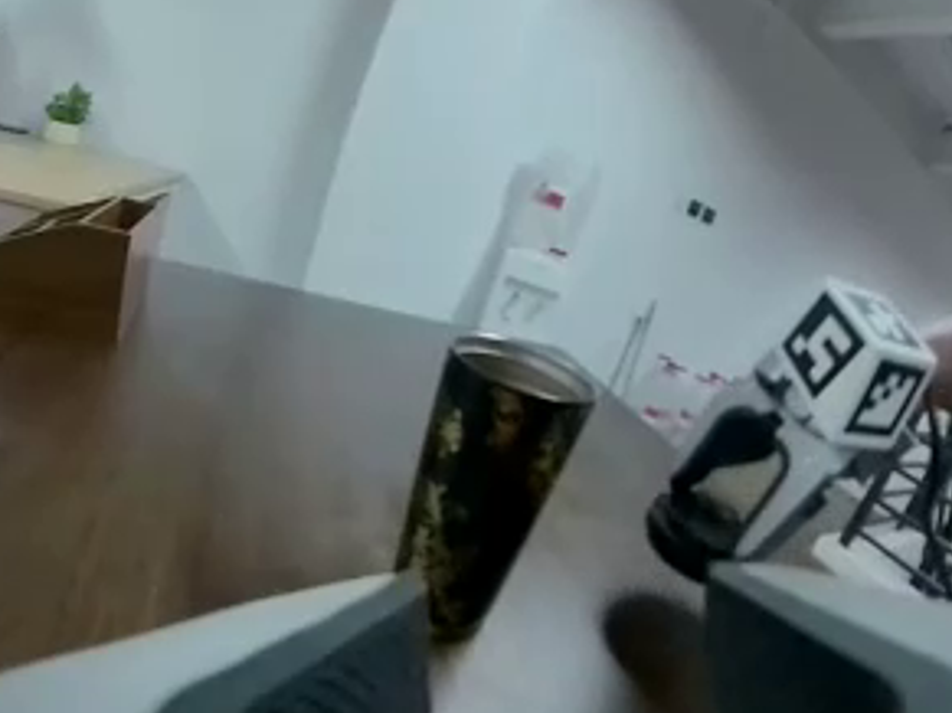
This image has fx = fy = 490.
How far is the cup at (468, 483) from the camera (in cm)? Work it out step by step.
Real span: about 6.9 cm
Edges: (419, 461), (538, 515)
Span in pixels = sqrt((538 - 419)^2 + (515 - 461)^2) = 131 px
Depth = focal length * real span / span in pixels = 490 * 6.9 / 131 = 25.8 cm
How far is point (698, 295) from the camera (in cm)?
274.9
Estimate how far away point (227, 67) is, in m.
1.48
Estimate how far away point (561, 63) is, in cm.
198.5
